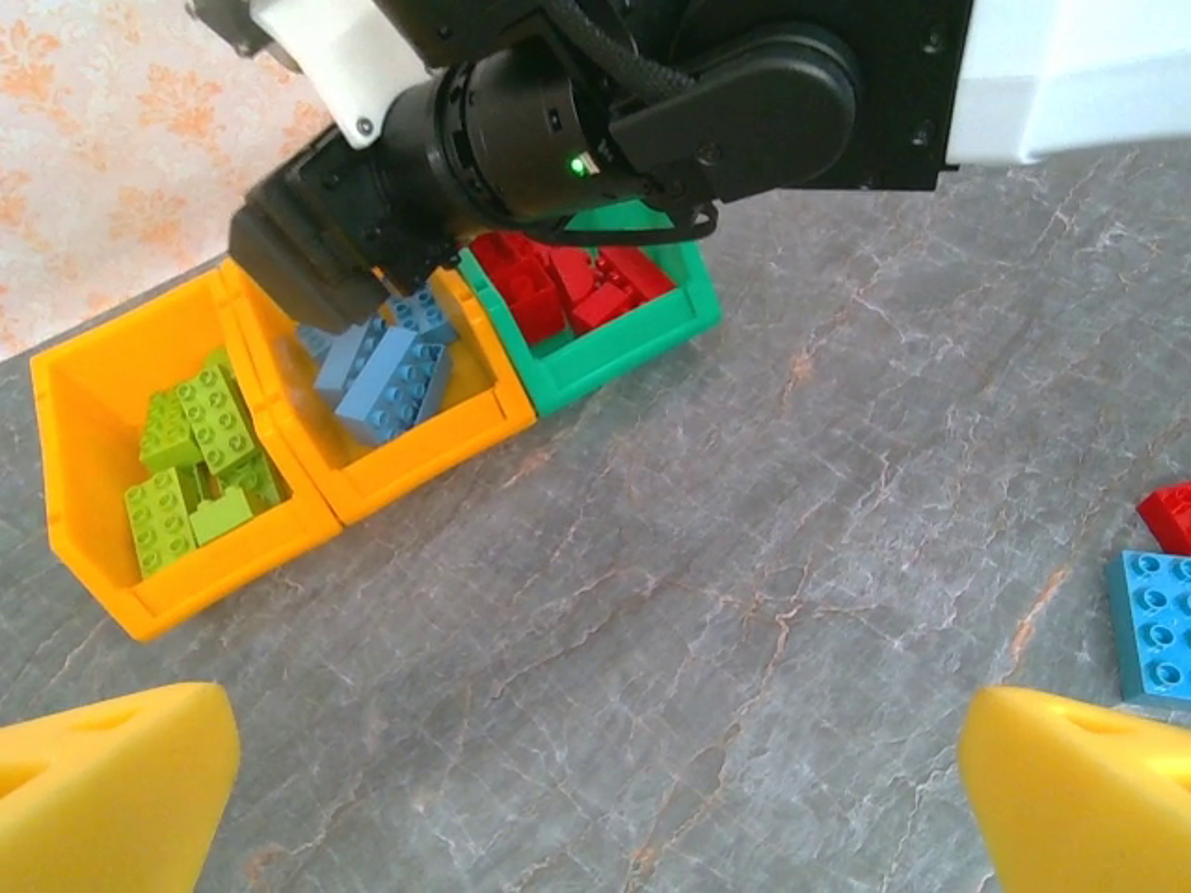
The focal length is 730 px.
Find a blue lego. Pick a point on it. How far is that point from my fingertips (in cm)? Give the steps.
Where the fingertips would meet: pixel (595, 719), depth ≈ 9.4 cm
Blue lego: pixel (1147, 581), depth ≈ 31.9 cm
Ahead = object depth - fingertip depth = 31.9 - 9.4 = 22.5 cm
Right of the fingertips ≈ 24.6 cm
Down from the fingertips ≈ 2.4 cm
Distance = sqrt(ahead^2 + right^2 + down^2) = sqrt(22.5^2 + 24.6^2 + 2.4^2) = 33.4 cm
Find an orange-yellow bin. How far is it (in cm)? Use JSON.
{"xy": [97, 380], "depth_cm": 44.6}
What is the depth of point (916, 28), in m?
0.150
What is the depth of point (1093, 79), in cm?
15.1
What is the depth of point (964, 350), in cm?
41.5
